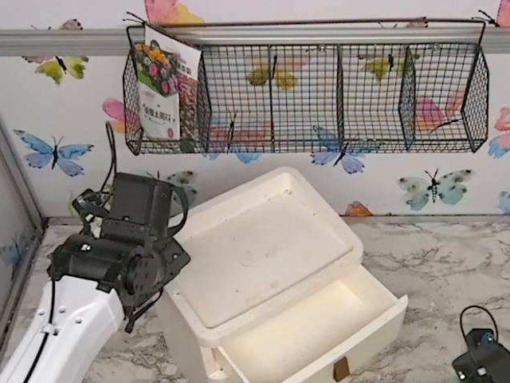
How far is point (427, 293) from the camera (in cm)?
112.0
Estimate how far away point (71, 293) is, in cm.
53.0
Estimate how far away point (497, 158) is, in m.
1.168
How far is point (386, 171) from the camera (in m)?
1.192
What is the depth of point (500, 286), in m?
1.132
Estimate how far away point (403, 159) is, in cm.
117.1
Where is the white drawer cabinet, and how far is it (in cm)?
(272, 290), 81.2 cm
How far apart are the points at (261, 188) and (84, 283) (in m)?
0.417
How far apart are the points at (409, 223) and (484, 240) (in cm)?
15.2
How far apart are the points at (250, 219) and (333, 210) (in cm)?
12.5
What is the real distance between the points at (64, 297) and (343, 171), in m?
0.759
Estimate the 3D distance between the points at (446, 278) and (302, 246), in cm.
39.6
